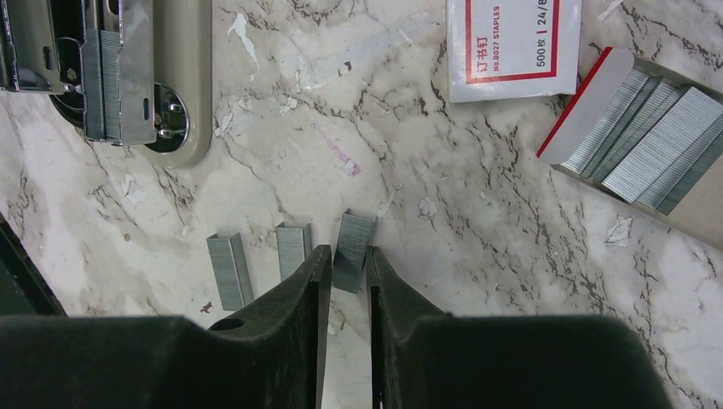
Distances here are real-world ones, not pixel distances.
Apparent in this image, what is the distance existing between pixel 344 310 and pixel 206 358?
0.427 ft

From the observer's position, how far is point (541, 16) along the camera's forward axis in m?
0.11

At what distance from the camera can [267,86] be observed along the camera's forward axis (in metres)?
0.15

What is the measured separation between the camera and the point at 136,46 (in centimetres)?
12.5

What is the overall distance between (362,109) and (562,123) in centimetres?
6.9

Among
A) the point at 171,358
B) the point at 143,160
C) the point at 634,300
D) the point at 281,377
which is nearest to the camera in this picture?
the point at 171,358

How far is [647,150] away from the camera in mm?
115

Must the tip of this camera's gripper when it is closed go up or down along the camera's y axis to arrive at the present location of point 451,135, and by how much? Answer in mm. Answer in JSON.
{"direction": "up", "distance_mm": 45}

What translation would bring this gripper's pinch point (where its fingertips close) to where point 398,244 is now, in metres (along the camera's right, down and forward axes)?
(0.020, -0.003, 0.003)

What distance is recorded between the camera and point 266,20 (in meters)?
0.14

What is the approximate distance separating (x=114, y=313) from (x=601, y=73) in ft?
0.82

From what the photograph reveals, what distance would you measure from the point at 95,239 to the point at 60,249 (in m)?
0.03

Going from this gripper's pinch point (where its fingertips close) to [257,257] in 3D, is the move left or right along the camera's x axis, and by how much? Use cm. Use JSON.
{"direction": "left", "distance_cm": 4.4}

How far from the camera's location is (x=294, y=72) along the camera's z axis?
142 millimetres

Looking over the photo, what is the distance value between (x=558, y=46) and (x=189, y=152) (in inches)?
5.59

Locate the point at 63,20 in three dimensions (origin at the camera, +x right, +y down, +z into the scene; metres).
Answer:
(-0.114, -0.071, 0.139)

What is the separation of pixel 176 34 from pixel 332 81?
63 mm

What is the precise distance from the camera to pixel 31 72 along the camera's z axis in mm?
131

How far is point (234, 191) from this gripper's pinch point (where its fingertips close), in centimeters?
5.9

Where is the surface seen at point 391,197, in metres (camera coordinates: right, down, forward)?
(0.011, -0.004, 0.147)

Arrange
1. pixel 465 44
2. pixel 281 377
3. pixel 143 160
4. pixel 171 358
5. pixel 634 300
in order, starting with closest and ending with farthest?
1. pixel 171 358
2. pixel 281 377
3. pixel 465 44
4. pixel 634 300
5. pixel 143 160

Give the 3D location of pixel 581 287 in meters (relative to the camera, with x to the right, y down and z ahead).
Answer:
(0.083, 0.031, 0.140)

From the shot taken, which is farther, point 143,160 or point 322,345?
point 143,160

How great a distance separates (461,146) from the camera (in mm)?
136

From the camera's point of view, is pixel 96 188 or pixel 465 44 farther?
pixel 96 188

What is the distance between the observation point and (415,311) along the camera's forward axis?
82mm

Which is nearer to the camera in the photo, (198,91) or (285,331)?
(285,331)
